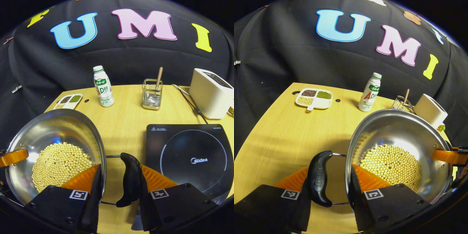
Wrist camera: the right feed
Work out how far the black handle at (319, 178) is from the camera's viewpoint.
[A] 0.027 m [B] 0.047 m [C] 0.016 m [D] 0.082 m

D

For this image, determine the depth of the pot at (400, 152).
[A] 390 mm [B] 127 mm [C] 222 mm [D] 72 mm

C

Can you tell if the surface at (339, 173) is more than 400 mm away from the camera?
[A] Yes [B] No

B

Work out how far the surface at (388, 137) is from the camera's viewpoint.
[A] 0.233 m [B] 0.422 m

A

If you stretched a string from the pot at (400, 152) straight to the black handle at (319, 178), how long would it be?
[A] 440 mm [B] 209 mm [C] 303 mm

B

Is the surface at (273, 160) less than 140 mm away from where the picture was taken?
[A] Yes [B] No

B

